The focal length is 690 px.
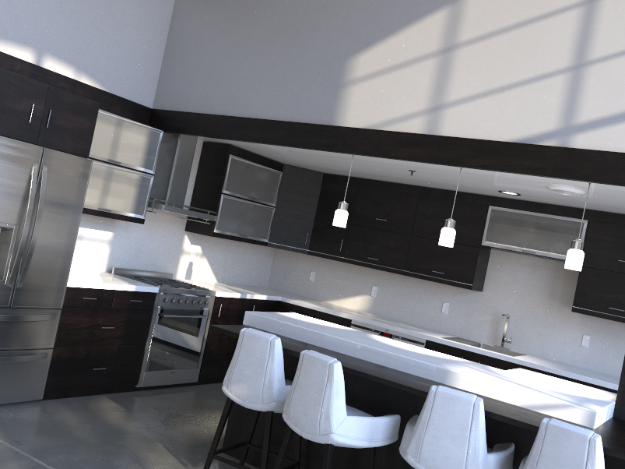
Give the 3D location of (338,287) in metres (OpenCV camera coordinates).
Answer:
(0.29, 0.58, 7.66)

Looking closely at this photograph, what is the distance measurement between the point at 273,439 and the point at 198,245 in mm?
3011

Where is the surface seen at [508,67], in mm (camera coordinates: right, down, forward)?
(1290, -1098, 4521)

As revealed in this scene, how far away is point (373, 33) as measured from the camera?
510 cm

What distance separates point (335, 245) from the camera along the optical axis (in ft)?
24.2

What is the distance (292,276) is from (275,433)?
3640 millimetres

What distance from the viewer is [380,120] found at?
4979 mm

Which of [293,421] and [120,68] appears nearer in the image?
[293,421]

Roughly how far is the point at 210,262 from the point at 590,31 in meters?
4.38

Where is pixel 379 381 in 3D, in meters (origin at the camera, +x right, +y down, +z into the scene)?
(0.36, 0.78, 3.68)

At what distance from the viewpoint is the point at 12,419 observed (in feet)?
14.7

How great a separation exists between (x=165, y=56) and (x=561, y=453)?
4758 mm

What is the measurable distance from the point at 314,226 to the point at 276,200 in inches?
19.6

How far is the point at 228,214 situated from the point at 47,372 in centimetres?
245

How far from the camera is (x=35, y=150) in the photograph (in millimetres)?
4553

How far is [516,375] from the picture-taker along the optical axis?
419 cm

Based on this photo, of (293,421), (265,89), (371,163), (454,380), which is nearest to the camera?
(293,421)

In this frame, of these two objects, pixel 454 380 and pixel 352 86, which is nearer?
pixel 454 380

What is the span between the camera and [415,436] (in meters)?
3.38

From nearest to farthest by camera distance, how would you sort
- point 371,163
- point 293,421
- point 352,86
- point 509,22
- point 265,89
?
point 293,421, point 509,22, point 352,86, point 265,89, point 371,163

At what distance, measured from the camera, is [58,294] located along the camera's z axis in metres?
4.91

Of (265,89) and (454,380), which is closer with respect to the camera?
(454,380)

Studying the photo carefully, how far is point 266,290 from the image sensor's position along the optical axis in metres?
7.59
